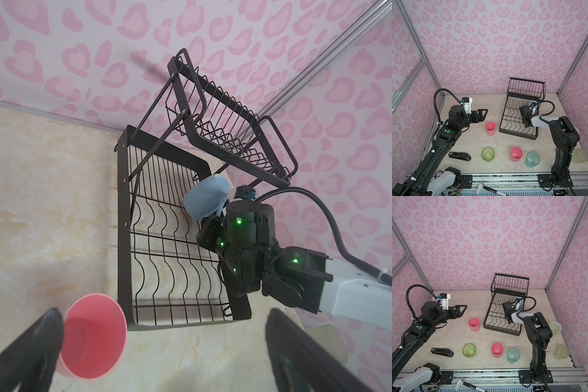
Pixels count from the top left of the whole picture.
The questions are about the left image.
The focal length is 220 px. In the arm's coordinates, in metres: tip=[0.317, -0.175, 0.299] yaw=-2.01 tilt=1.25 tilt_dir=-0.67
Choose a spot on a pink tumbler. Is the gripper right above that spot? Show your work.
Pink tumbler: at (92, 336)
Where the gripper would land: (32, 370)
Offset right in the image ≈ 0.061 m
Offset up in the image ≈ 0.037 m
Image right, in the arm's axes = (cos(yaw), sin(yaw)) = (cos(-2.01), sin(-2.01)) = (-0.425, -0.905)
Image up, in the arm's axes = (-sin(yaw), cos(yaw)) = (0.905, -0.425)
Move = offset right × image right + offset up × image up = 0.061 × (-0.425, -0.905) + 0.037 × (0.905, -0.425) = (0.008, -0.071) m
Target = tip + move = (0.317, -0.175) + (0.008, -0.071) = (0.325, -0.246) m
Distance to move = √(0.008² + (-0.071)²) = 0.071 m
Lined up (within 0.02 m)? 0.071 ≥ 0.02, so no
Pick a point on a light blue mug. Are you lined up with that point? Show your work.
Light blue mug: at (206, 197)
Where the gripper would land: (32, 370)
Offset right in the image ≈ 0.255 m
Offset up in the image ≈ 0.319 m
Image right, in the arm's axes = (cos(yaw), sin(yaw)) = (cos(-2.01), sin(-2.01)) = (-0.425, -0.905)
Image up, in the arm's axes = (-sin(yaw), cos(yaw)) = (0.905, -0.425)
Move = offset right × image right + offset up × image up = 0.255 × (-0.425, -0.905) + 0.319 × (0.905, -0.425) = (0.180, -0.366) m
Target = tip + move = (0.317, -0.175) + (0.180, -0.366) = (0.497, -0.541) m
Distance to move = √(0.180² + (-0.366)²) = 0.408 m
Lined up (within 0.02 m)? 0.408 ≥ 0.02, so no
